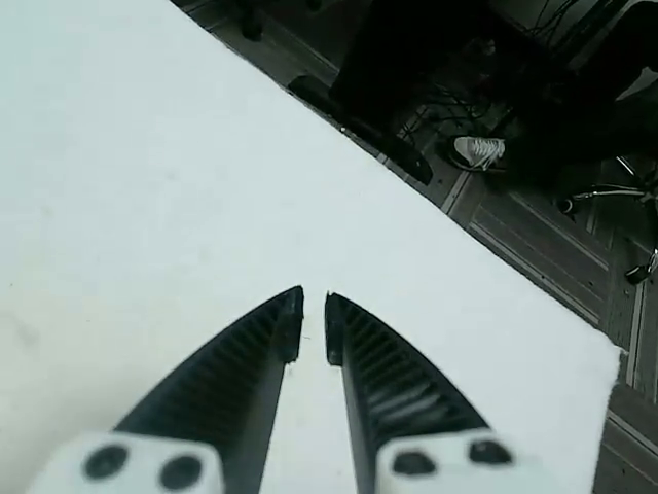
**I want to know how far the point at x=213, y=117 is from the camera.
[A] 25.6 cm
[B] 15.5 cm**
[A]

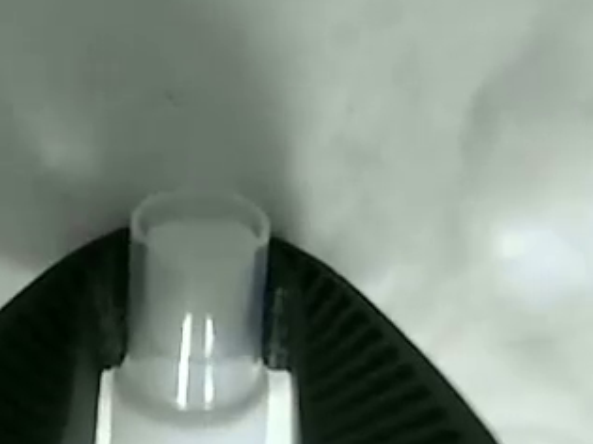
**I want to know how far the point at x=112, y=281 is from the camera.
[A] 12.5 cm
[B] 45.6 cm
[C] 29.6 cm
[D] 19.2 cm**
[A]

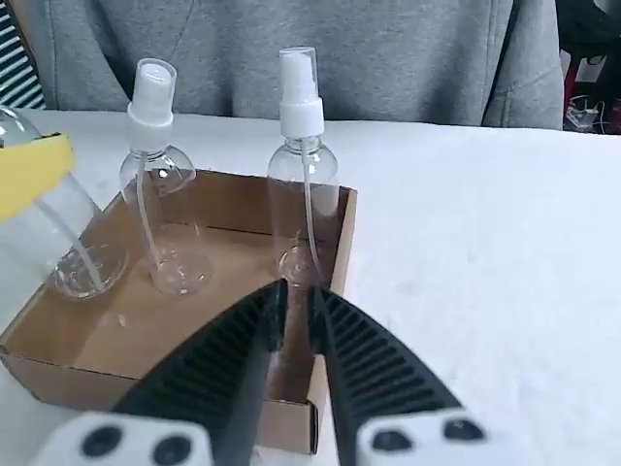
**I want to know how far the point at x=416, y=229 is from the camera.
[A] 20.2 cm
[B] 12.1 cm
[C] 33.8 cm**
[C]

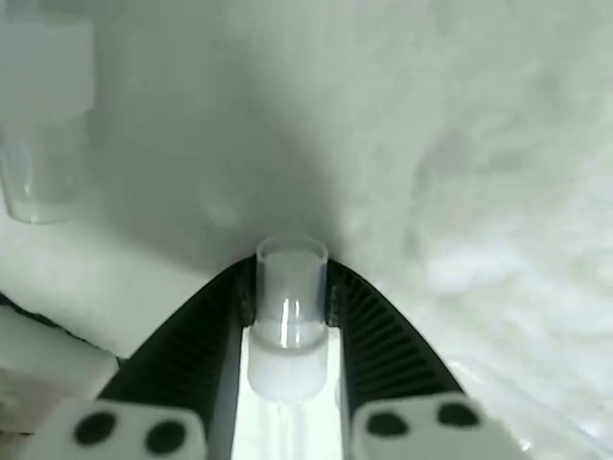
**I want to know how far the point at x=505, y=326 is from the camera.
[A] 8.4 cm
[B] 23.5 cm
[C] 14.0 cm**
[C]

